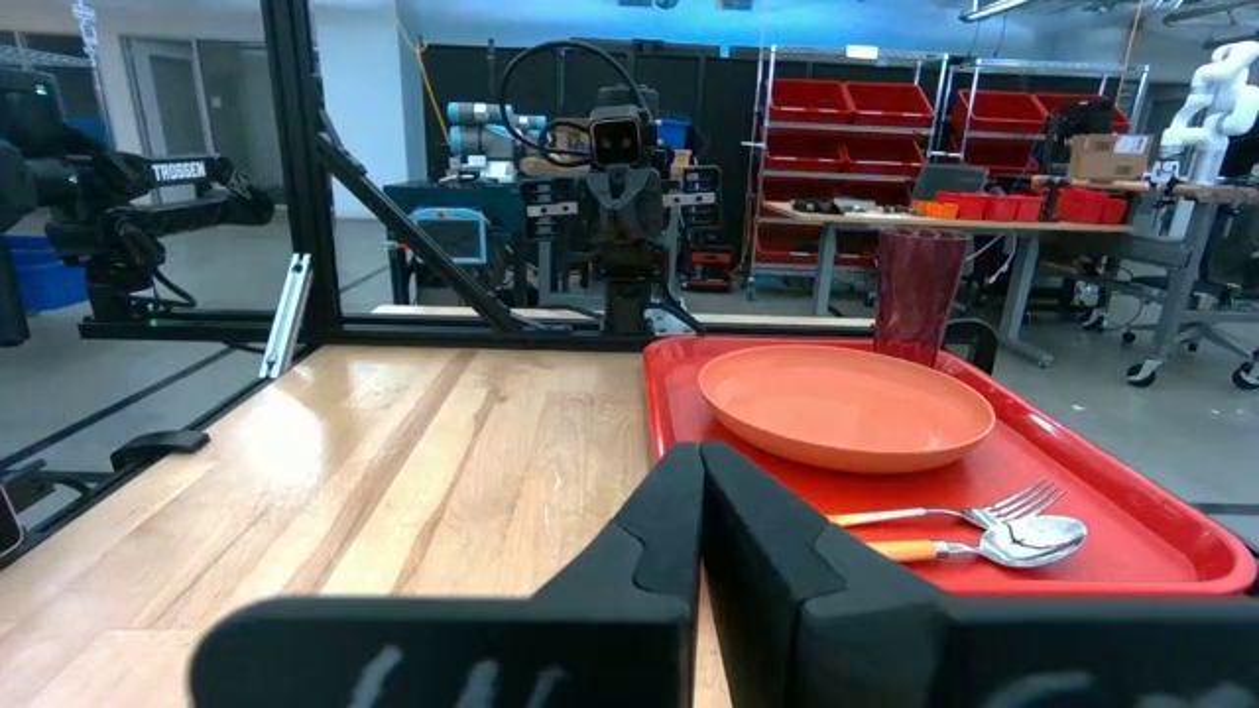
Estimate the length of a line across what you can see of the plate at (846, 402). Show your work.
Real span ~ 22.8 cm
Edge pixels: (701, 390), (991, 430)
Span in pixels = sqrt((991 - 701)**2 + (430 - 390)**2) = 293 px
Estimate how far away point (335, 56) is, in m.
4.453
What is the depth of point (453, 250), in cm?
239.4
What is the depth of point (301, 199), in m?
0.671
